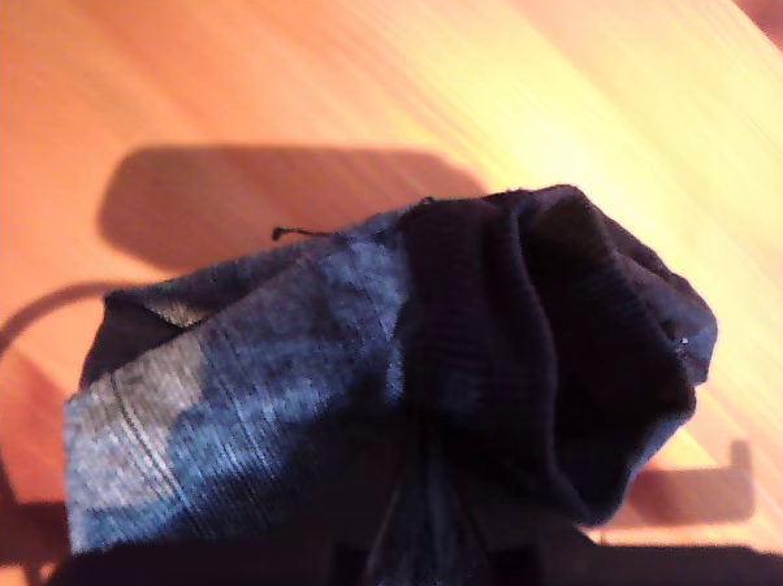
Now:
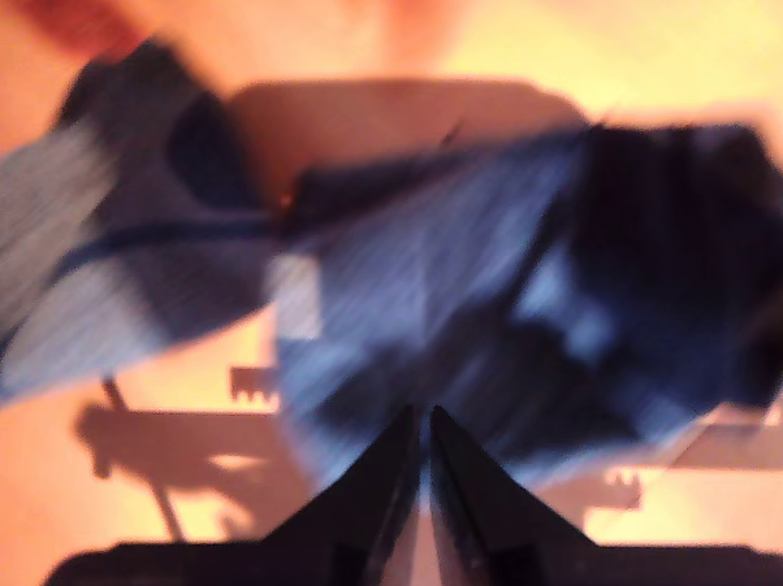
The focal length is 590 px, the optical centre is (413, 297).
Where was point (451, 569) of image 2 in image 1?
on the gripper
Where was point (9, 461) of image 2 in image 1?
out of view
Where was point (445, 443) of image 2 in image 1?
on the gripper
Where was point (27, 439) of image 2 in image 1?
out of view
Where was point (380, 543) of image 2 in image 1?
on the gripper
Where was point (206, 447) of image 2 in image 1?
out of view
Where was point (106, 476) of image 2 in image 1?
out of view
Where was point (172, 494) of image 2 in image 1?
out of view
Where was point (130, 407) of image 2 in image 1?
out of view
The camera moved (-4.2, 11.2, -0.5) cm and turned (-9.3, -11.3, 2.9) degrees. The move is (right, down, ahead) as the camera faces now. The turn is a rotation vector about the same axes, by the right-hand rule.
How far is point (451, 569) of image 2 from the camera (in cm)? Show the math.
Match in image 1: it moves with the camera, so can't triangulate
Depth ≈ 9.7 cm
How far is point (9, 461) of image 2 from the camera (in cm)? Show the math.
Match in image 1: out of view, so can't triangulate
Depth ≈ 16.5 cm
